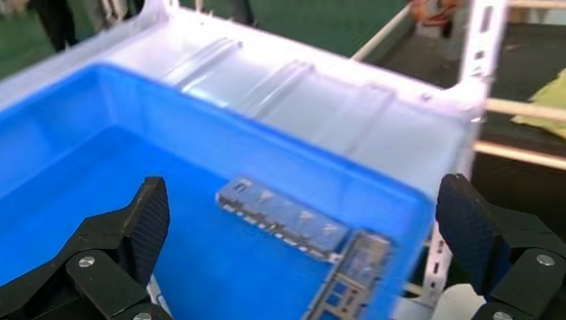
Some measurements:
<question>What's the camera depth reading for the ladder-like strip near <341, 304>?</question>
<answer>302 millimetres</answer>
<question>From the camera's viewpoint, is the spot at pixel <425, 97> closer in than the spot at pixel <84, 204>? True or false?</question>
<answer>false</answer>
<question>Is the spot at pixel <381, 6> less than 2000 millimetres out from the lens? True or false?</question>
<answer>false</answer>
<question>For this image, determine the depth of the spot at pixel <202, 74>.</question>
<answer>548 millimetres</answer>
